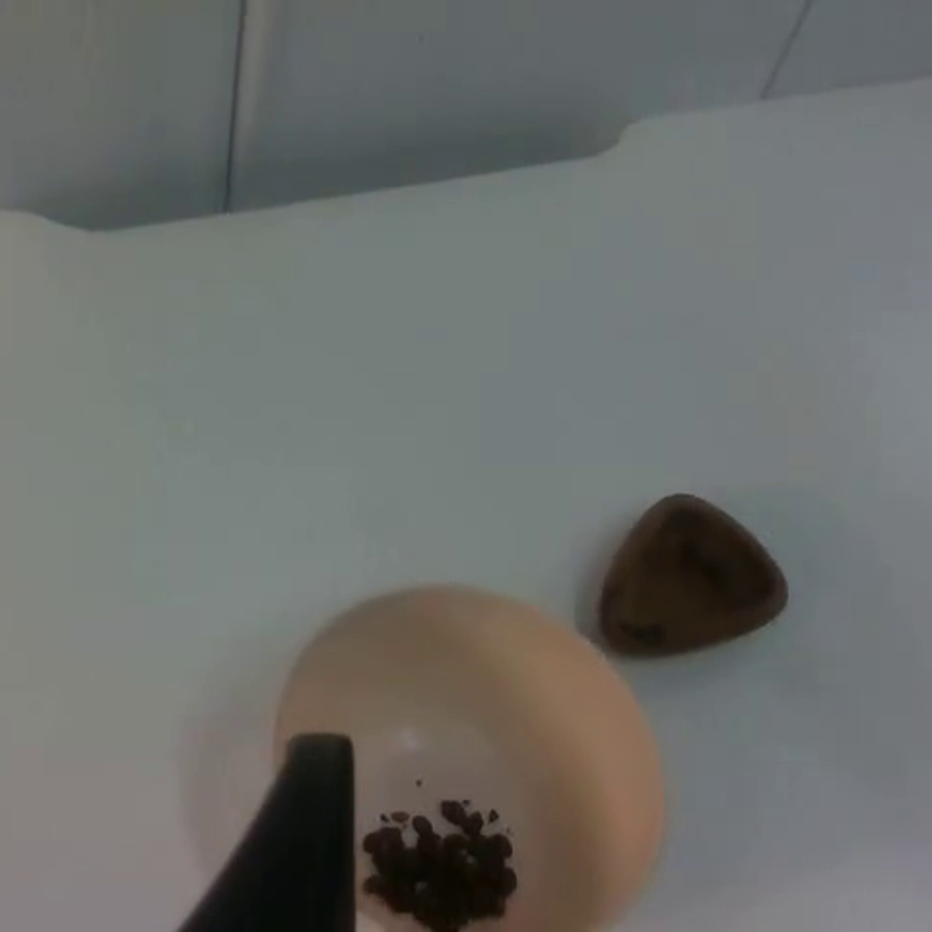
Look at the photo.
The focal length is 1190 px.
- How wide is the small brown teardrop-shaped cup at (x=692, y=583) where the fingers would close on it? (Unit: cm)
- About 6.5 centimeters.
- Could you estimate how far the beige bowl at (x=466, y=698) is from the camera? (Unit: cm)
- About 50.6 centimeters.
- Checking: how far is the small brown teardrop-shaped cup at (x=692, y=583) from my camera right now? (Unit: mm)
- About 572 millimeters.
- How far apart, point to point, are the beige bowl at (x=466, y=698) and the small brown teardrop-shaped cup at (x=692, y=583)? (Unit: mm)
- About 140 millimeters.
